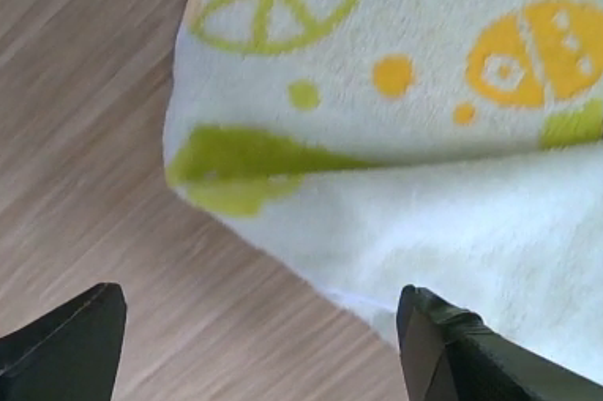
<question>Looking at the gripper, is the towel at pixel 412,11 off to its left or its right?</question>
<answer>right</answer>
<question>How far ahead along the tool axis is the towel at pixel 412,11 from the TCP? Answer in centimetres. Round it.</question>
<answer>8</answer>
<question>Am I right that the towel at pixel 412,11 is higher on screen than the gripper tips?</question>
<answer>yes</answer>
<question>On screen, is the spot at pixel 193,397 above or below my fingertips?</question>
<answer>below</answer>
